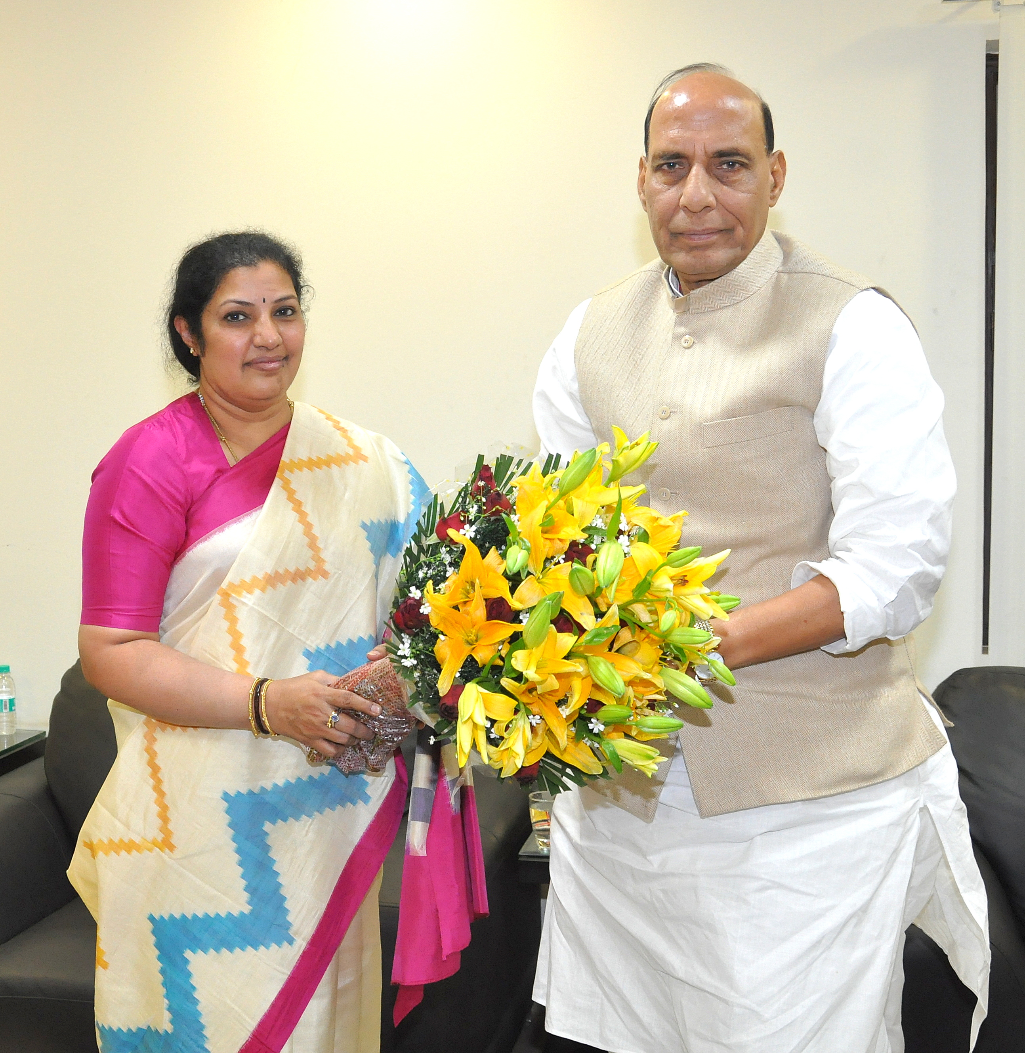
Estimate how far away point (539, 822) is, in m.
2.447
